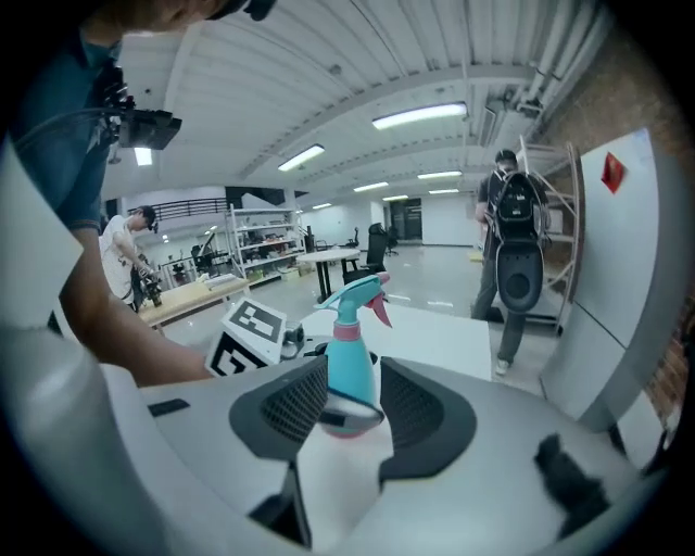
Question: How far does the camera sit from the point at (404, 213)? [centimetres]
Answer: 552.3cm

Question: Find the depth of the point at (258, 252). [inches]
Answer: 166.2in

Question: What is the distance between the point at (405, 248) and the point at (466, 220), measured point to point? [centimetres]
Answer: 253.8cm

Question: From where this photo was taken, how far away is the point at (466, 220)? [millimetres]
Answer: 5158mm

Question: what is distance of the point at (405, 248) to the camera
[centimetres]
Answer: 598.0cm

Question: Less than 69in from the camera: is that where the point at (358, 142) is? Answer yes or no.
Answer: no

